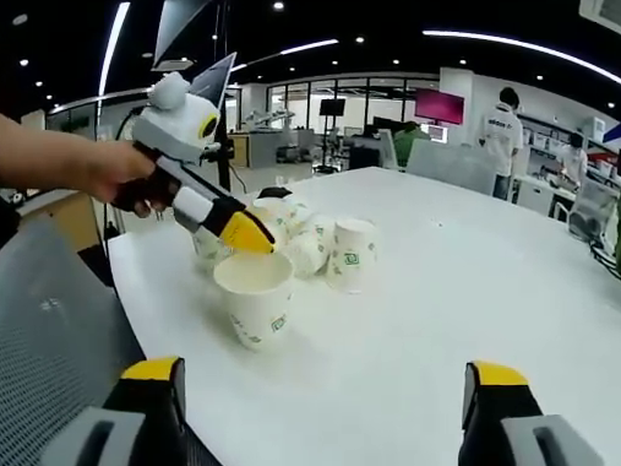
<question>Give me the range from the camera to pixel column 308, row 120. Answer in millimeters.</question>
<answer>Maybe 5310 mm.</answer>
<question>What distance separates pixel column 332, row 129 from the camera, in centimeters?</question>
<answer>I'd estimate 488.9 cm.</answer>
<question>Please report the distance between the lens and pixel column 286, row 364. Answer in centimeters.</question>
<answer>Roughly 22.3 cm.</answer>
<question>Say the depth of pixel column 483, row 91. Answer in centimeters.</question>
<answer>Estimated at 368.0 cm.</answer>
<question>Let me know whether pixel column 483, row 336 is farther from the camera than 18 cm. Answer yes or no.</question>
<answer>Yes.</answer>
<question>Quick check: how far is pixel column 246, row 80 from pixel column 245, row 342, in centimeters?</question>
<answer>It's about 633.3 cm.</answer>
